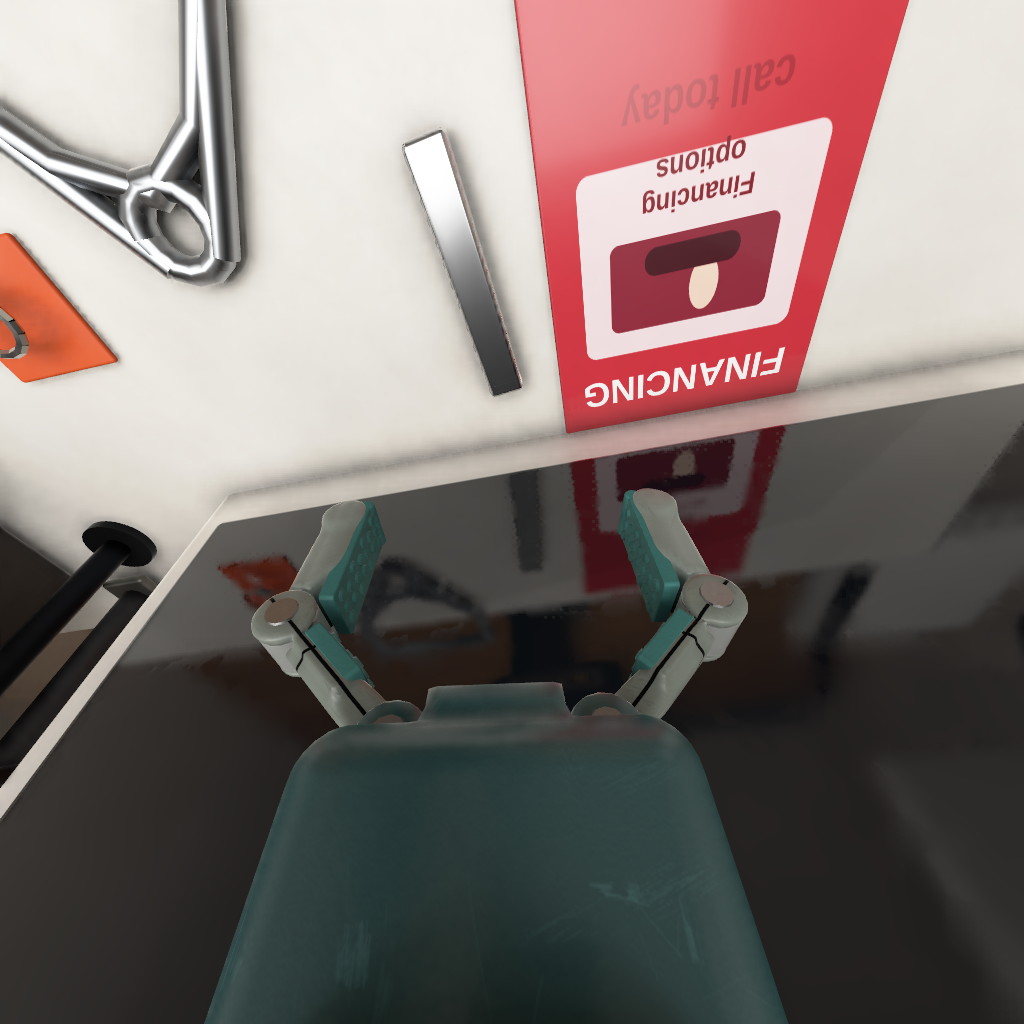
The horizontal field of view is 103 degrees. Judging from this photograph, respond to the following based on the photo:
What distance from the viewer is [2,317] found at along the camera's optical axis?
0.299 meters

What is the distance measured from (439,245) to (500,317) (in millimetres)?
65

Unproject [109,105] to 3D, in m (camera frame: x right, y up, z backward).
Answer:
(-0.248, 0.251, -0.251)

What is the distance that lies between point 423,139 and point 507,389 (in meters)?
0.172

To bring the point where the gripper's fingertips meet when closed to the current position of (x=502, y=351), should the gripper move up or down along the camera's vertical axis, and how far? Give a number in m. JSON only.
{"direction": "up", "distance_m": 0.135}

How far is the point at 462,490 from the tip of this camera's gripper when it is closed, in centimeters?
21.8

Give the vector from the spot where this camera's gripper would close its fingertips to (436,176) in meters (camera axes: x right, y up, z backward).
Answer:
(-0.046, 0.218, -0.144)

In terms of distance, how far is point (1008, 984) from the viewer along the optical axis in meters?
0.115

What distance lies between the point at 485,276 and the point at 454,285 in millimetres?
24

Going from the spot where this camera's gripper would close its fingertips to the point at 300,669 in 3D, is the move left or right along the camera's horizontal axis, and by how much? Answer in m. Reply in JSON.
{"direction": "left", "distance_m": 0.038}

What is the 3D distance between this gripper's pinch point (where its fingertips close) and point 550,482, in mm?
204

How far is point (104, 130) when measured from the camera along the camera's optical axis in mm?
258

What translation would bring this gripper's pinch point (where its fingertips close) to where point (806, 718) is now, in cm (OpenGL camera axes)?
(12.7, -8.6, -5.1)

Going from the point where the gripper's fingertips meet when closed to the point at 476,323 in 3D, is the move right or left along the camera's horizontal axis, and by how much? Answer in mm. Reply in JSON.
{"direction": "left", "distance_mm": 25}

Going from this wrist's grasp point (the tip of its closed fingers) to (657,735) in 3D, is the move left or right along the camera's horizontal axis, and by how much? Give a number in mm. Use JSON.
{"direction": "right", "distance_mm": 23}

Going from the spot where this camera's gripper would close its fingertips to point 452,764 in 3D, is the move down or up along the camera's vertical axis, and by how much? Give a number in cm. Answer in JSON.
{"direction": "down", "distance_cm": 3.2}

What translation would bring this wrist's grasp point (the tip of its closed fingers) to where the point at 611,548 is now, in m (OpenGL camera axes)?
(0.067, -0.023, -0.139)

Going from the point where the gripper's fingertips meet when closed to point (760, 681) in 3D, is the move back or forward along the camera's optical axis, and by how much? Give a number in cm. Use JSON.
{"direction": "forward", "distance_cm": 6.5}

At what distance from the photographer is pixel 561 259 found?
0.309 meters

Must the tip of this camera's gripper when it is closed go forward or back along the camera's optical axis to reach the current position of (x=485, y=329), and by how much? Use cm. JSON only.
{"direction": "forward", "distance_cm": 20.8}
